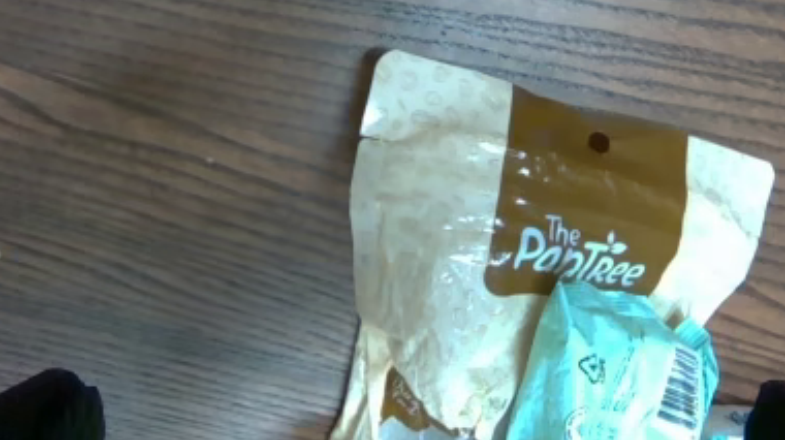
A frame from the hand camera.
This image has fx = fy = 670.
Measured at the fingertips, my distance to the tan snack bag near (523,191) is 11.4 cm.
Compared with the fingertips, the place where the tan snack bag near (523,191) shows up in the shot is higher.
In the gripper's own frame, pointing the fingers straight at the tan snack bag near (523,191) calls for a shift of 3.2 cm to the right and 2.1 cm down.
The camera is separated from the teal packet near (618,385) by 20.1 cm.
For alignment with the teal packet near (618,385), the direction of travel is right.
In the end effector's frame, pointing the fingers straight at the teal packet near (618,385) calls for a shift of 6.1 cm to the right and 7.3 cm down.
